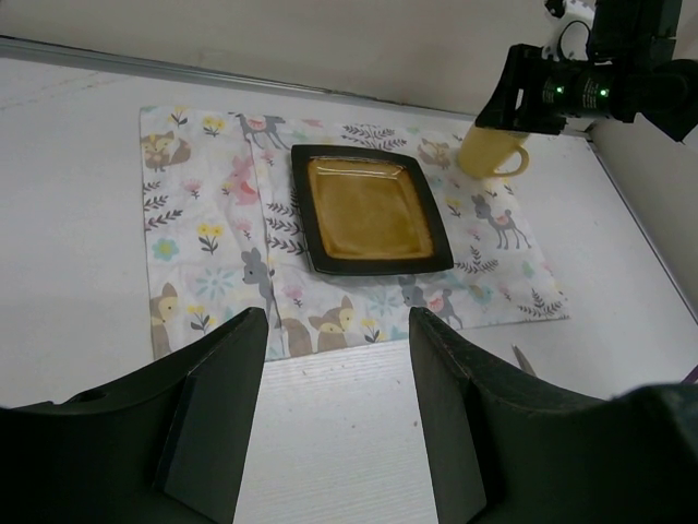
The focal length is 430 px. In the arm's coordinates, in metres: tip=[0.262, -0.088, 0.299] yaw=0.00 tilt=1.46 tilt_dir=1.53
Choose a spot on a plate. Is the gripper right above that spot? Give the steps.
Plate: at (371, 209)
Where the gripper would land: (242, 452)
Gap right in the image ≈ 0.130 m
Gap up in the image ≈ 0.309 m
Image right, in the arm's axes = (cos(yaw), sin(yaw)) = (cos(0.00), sin(0.00)) = (1.000, 0.000)
Image up, in the arm's axes = (-sin(yaw), cos(yaw)) = (0.000, 1.000)
Move = gap right × image right + gap up × image up = 0.130 × (1.000, 0.000) + 0.309 × (0.000, 1.000) = (0.130, 0.309) m
New position = tip + move = (0.262, -0.088) + (0.130, 0.309) = (0.392, 0.221) m
Distance to move = √(0.130² + 0.309²) = 0.335 m
Lined up (within 0.02 m)? 0.335 ≥ 0.02, so no
